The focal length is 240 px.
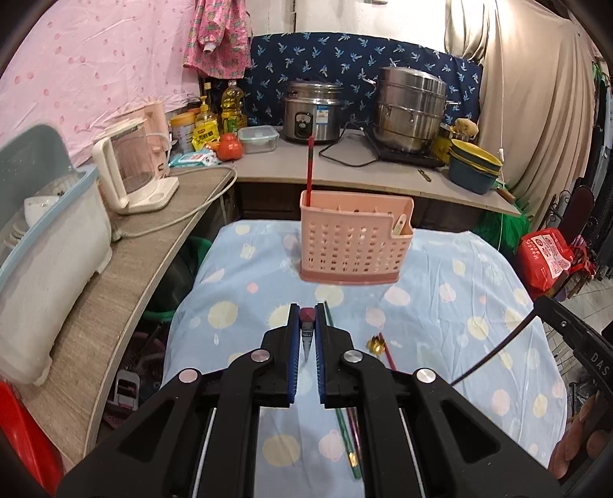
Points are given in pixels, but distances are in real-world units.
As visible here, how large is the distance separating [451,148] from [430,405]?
92.0 cm

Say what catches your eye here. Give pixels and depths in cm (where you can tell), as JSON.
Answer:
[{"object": "dark red chopstick", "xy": [308, 314]}, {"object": "gold spoon", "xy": [374, 344], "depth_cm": 31.6}, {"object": "dotted tablecloth", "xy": [452, 298], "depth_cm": 37.9}]

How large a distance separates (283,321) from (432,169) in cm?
81.8

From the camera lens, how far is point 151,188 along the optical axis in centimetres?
47.9

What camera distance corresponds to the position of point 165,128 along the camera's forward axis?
1.628 feet

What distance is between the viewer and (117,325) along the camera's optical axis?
0.831ft

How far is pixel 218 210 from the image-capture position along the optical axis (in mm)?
718

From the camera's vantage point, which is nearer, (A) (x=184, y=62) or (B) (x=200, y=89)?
(A) (x=184, y=62)

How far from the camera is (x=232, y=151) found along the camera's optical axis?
728 millimetres

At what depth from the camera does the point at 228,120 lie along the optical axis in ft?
2.774

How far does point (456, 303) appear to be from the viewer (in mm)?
372

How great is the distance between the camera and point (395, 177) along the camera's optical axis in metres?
0.707

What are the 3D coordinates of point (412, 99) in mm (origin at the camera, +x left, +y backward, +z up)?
(-359, -629, 508)

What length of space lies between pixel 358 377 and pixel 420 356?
0.310 metres

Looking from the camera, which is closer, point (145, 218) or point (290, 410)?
point (290, 410)

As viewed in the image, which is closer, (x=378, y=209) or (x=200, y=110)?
(x=378, y=209)

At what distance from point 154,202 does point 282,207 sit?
19.18 inches

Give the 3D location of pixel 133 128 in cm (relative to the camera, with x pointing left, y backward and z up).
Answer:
(38.5, -36.7, 26.7)
